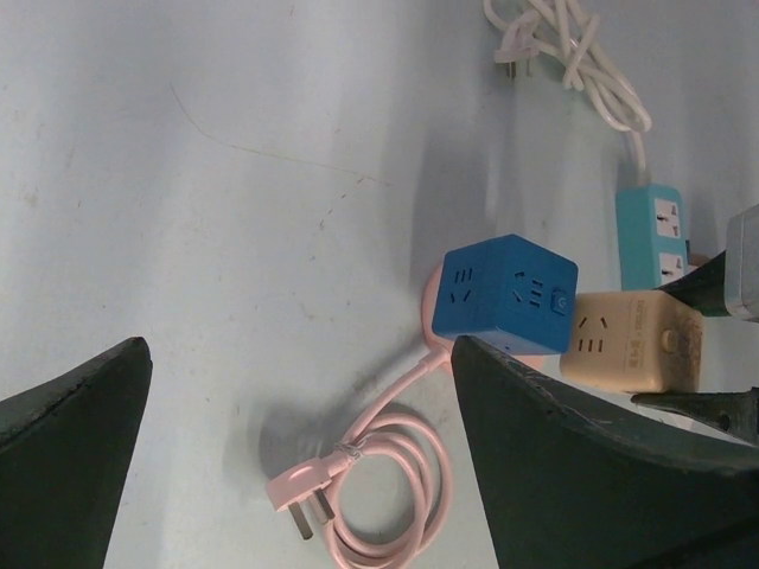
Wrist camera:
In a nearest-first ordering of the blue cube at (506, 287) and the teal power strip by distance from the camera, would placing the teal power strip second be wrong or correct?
correct

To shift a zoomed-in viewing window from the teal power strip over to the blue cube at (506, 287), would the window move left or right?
left

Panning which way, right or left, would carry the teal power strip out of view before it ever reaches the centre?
left

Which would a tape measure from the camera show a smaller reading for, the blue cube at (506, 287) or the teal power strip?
the blue cube

